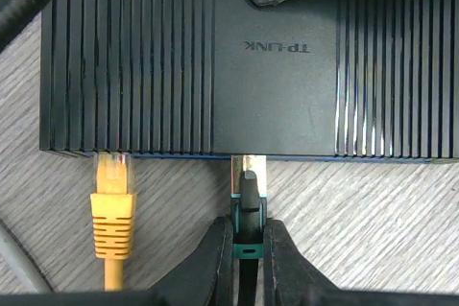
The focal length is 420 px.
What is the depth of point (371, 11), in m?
0.129
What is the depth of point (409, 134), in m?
0.134
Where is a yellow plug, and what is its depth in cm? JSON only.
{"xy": [113, 198], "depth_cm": 13.2}
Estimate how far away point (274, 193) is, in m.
0.155
